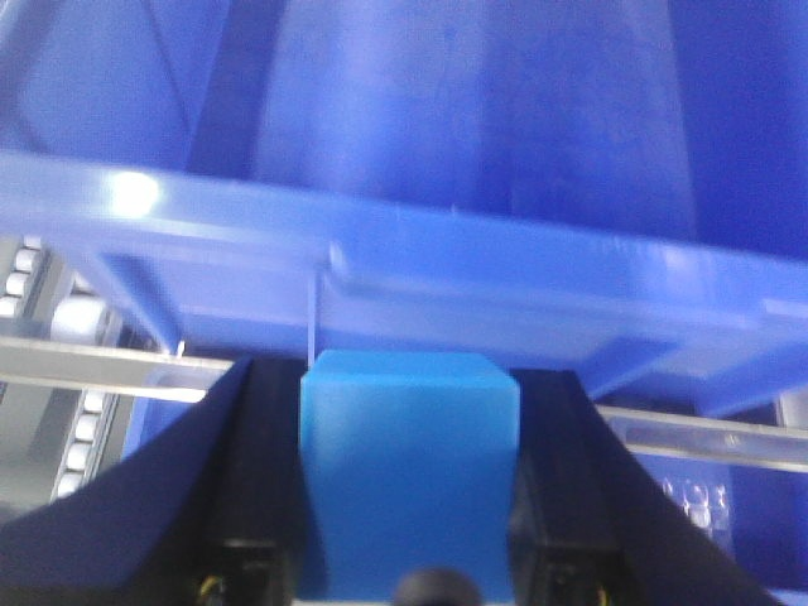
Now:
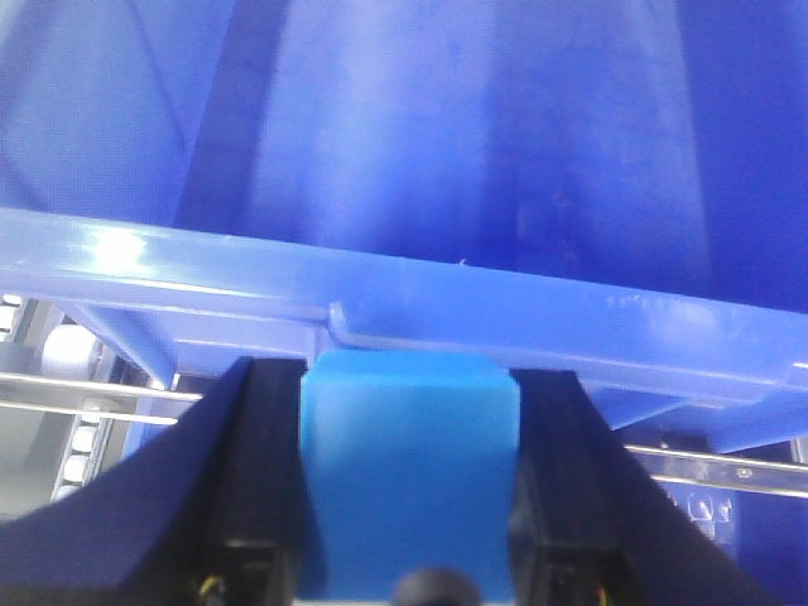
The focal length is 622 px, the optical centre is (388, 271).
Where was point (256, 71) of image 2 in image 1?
[256, 53]
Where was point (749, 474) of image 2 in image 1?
[737, 442]
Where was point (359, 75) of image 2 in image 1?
[356, 57]
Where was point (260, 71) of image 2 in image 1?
[260, 53]
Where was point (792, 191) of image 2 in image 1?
[776, 163]
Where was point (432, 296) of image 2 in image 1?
[426, 240]
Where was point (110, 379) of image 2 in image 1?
[117, 347]
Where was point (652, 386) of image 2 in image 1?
[633, 327]
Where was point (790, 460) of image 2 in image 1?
[776, 424]
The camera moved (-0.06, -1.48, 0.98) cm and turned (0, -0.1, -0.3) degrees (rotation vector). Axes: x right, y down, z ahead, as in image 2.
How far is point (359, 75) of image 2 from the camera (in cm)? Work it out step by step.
Same point in image 1: (356, 57)
Lens distortion: small
Without the rotation = (356, 57) rotated by (0, 0.1, 0.3) degrees = (358, 57)
Shift in y = 57 - 75 = -18 px
Pixels from centre = 57 - 271 = -214 px
Depth = (focal length * move down - pixels from centre * move ahead) / shift = (622 * (-1.48) - (-214) * 0.98) / (-18) = (-920.56 - (-209.72)) / (-18) = -710.84 / (-18) = 39.5 cm
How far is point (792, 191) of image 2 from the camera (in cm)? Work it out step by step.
Same point in image 1: (776, 163)
Lens distortion: small
Without the rotation = (776, 163) rotated by (0, 0.1, 0.3) degrees = (778, 165)
Shift in y = 165 - 191 = -26 px
Pixels from centre = 165 - 271 = -106 px
Depth = (focal length * move down - pixels from centre * move ahead) / shift = (622 * (-1.48) - (-106) * 0.98) / (-26) = (-920.56 - (-103.88)) / (-26) = -816.68 / (-26) = 31.4 cm
